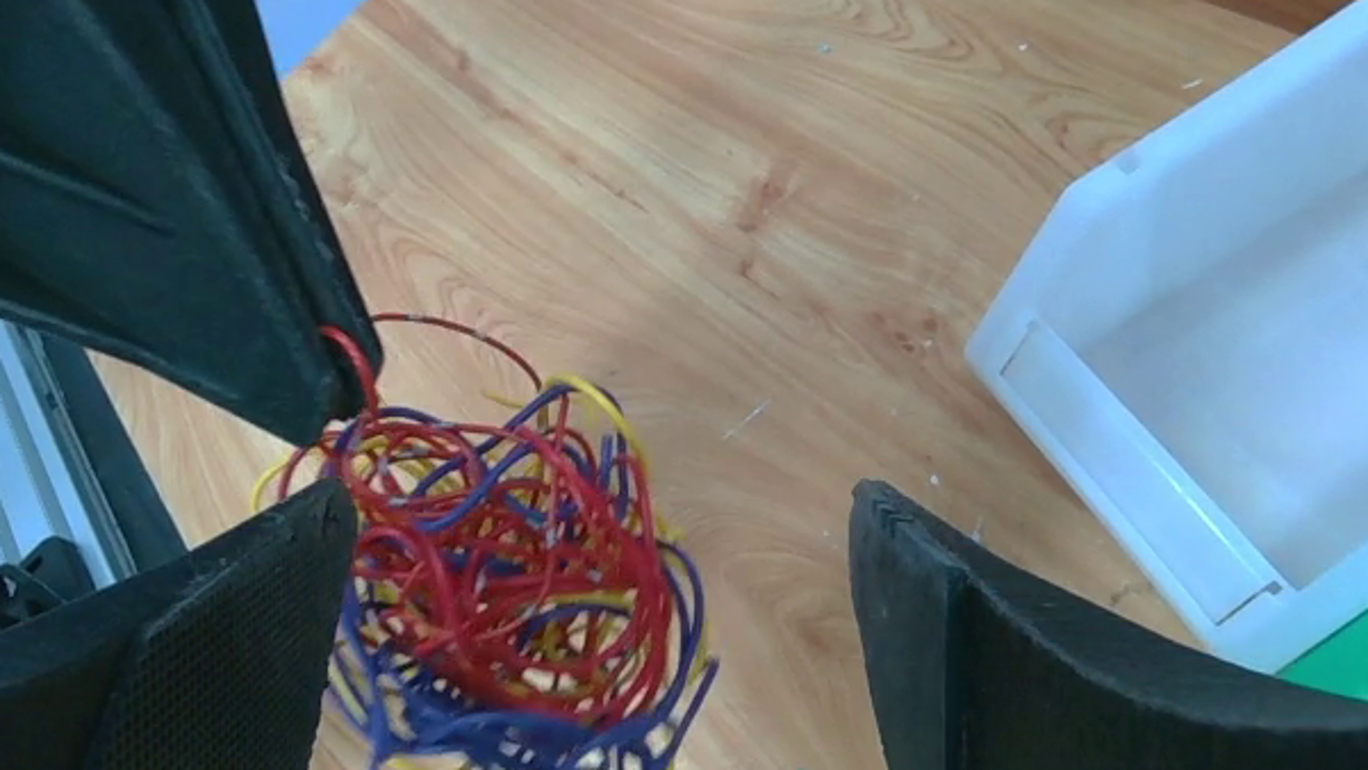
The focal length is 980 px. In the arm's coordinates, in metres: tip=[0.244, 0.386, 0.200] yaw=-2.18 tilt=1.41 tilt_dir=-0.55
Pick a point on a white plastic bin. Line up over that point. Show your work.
White plastic bin: at (1291, 349)
Spot straight below the gripper: (669, 567)
Gap right in the image: about 0.148 m
Gap up in the image: about 0.099 m
Image right, in the arm's axes = (cos(yaw), sin(yaw)) = (cos(-2.18), sin(-2.18)) = (-0.572, -0.820)
Image up, in the arm's axes = (-sin(yaw), cos(yaw)) = (0.820, -0.572)
Move = gap right * image right + gap up * image up = 0.148 * (-0.572, -0.820) + 0.099 * (0.820, -0.572) = (-0.003, -0.178) m
New position = tip + move = (0.244, 0.386) + (-0.003, -0.178) = (0.241, 0.208) m
Length of the move = sqrt((-0.003)^2 + (-0.178)^2) = 0.178 m
Lined up before the move (within 0.02 m)? 0.178 >= 0.02, so no
